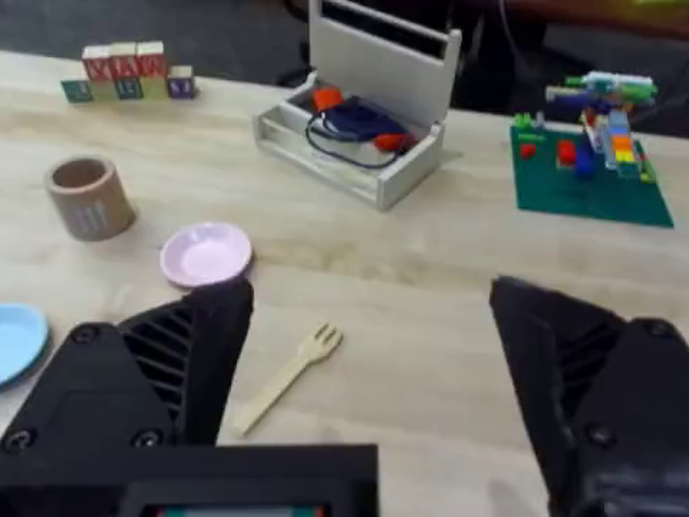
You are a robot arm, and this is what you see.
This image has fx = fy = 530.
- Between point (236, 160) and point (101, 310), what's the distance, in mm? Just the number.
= 225
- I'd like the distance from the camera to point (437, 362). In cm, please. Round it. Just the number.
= 41
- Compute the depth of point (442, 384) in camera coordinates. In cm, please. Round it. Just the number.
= 40
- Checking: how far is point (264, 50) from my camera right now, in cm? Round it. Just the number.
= 266
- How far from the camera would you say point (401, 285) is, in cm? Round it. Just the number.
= 47
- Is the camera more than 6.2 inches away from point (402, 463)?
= yep
